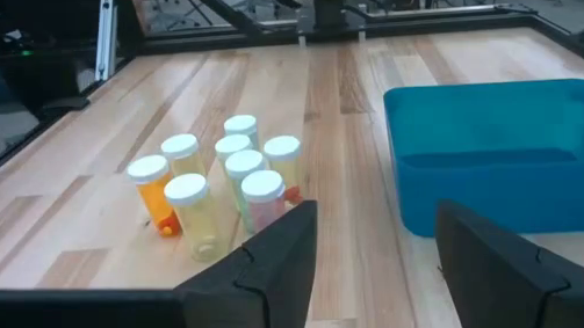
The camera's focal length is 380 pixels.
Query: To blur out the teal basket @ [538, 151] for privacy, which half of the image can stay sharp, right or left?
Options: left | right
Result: left
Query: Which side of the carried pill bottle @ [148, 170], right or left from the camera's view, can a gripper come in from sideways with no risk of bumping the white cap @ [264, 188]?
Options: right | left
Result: left
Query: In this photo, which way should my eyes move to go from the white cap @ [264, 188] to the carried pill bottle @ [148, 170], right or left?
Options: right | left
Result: left
